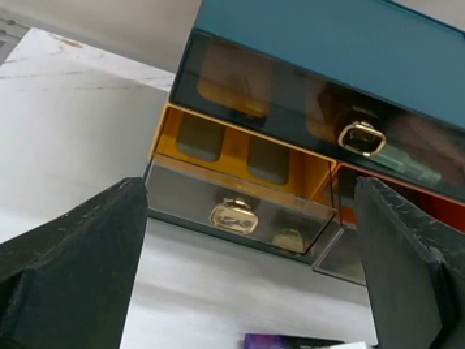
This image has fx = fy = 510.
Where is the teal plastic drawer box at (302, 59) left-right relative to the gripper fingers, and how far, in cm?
right 3.6
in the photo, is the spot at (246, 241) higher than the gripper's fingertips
no
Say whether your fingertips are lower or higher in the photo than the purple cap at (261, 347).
higher
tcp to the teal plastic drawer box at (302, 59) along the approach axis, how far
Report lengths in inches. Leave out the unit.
9.0
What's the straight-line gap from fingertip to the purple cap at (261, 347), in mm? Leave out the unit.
352
